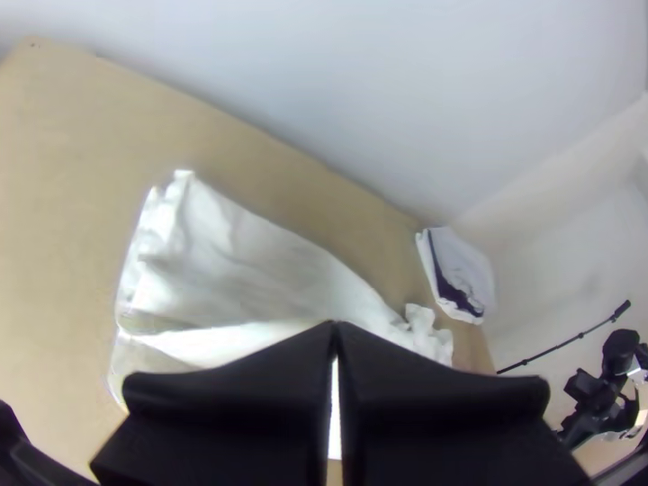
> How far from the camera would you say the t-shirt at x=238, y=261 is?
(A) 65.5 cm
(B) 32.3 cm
B
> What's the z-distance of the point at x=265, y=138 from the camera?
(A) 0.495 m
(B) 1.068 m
A
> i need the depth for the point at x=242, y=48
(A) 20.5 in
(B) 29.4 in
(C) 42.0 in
A
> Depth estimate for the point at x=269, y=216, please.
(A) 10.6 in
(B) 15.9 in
B
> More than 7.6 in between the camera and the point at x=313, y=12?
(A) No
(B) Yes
B
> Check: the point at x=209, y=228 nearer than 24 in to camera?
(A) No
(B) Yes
B
